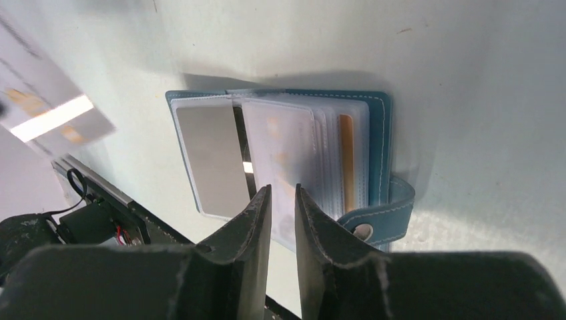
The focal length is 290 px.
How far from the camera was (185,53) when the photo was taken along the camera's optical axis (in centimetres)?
20.2

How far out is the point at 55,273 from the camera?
0.102ft

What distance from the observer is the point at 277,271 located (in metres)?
0.24

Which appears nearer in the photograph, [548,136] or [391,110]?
[548,136]

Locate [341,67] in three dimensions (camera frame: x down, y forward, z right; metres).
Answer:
(-0.044, 0.135, 0.026)

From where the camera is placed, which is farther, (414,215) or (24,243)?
(24,243)

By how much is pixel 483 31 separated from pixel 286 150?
94 mm

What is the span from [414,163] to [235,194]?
0.12 metres

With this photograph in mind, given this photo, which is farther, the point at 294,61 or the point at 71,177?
the point at 71,177

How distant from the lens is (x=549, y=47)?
90 mm

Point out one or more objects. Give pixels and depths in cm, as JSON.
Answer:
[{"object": "pale card", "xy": [280, 157], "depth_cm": 15.4}]

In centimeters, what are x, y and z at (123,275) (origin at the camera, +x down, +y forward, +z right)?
(1.3, 3.1, -1.8)

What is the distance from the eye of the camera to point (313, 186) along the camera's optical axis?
0.479ft

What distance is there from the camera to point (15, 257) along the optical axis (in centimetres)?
34.0

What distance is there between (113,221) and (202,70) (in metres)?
0.35

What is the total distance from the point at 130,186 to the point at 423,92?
376 millimetres

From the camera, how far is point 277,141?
15.1cm

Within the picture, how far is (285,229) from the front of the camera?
0.18 meters
